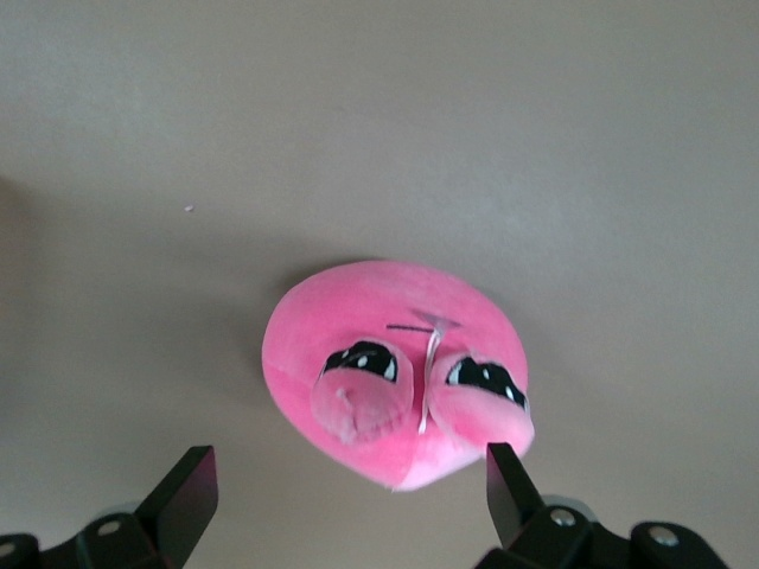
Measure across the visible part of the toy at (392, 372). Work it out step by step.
Physical size ≈ 16.6 cm
Edges: (280, 408), (515, 333)
Size in pixels = √((515 - 280)² + (408 - 333)²) = 247 px
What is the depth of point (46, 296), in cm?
39.8
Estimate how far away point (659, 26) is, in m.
0.351
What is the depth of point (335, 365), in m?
0.222
